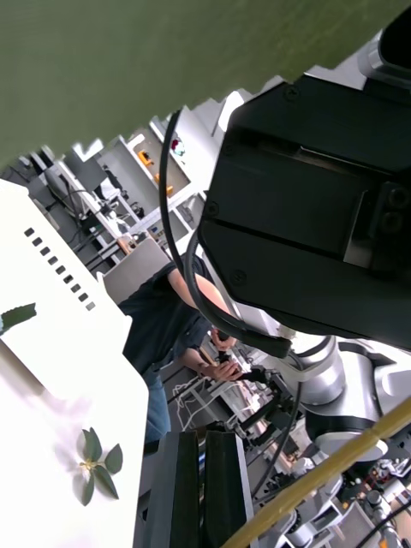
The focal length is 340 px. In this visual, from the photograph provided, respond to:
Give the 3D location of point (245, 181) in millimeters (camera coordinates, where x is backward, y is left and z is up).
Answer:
(-100, -12, 27)

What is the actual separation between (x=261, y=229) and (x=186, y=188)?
5.542m

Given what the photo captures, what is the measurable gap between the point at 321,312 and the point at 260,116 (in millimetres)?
60

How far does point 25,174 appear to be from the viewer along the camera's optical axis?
4.136 m

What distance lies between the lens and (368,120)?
92 millimetres

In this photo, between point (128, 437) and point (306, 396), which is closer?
point (306, 396)

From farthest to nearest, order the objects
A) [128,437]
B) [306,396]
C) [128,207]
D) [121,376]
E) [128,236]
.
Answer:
1. [128,207]
2. [128,236]
3. [121,376]
4. [128,437]
5. [306,396]

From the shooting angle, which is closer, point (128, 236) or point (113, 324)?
point (113, 324)

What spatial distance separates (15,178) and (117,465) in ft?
13.421

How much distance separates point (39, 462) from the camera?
410 mm

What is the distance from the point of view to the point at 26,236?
27.28 inches

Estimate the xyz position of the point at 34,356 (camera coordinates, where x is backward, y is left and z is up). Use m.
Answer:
(-0.481, 0.244, -0.119)

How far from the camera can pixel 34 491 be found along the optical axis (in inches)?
14.84

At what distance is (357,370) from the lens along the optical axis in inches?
16.21

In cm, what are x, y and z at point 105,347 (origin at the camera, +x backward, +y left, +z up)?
(-59.1, 17.2, -12.9)

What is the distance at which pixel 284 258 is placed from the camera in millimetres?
98

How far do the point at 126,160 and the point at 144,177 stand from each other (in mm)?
381

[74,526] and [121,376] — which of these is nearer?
[74,526]

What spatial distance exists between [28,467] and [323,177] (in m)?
0.458

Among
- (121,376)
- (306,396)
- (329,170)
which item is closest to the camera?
(329,170)

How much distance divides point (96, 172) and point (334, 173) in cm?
309.3

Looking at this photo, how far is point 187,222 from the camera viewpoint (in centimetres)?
555.1

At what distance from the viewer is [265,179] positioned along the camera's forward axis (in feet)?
0.324
